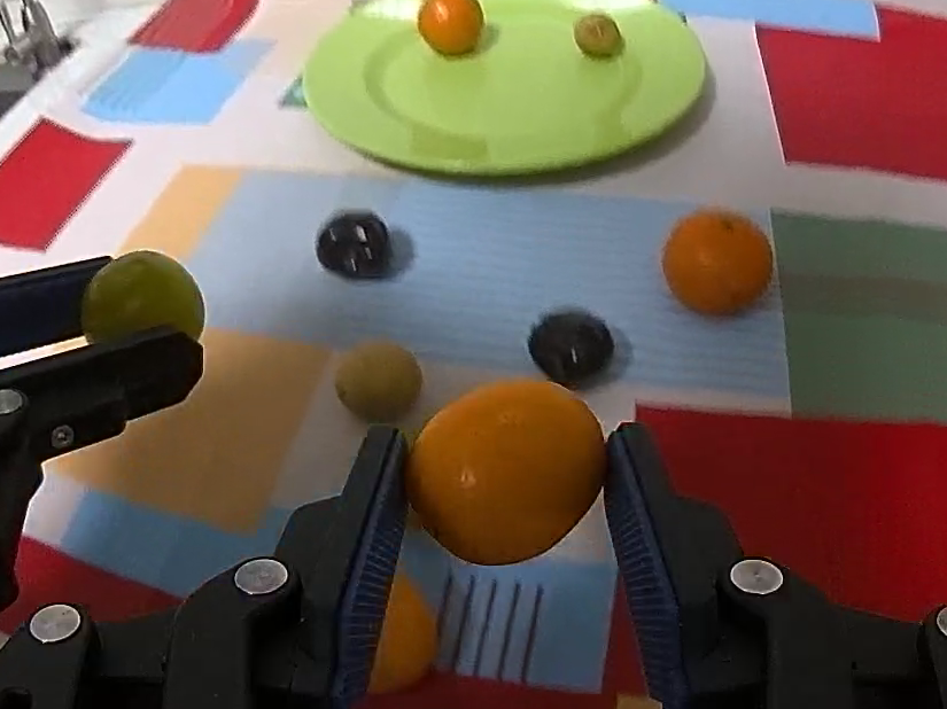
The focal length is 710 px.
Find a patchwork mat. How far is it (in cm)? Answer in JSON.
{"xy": [899, 498], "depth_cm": 19.8}
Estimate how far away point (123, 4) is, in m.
0.535
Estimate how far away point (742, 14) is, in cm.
43.3
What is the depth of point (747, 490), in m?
0.207
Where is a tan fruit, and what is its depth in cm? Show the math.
Location: (379, 380)
Edge pixels: (334, 383), (424, 383)
Apparent span = 424 − 334 = 90 px
Actual span ≈ 3.0 cm
Distance = focal length × actual span / apparent span = 710 × 3.0 / 90 = 23.7 cm
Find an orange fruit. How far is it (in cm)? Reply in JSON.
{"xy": [505, 469], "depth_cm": 10.6}
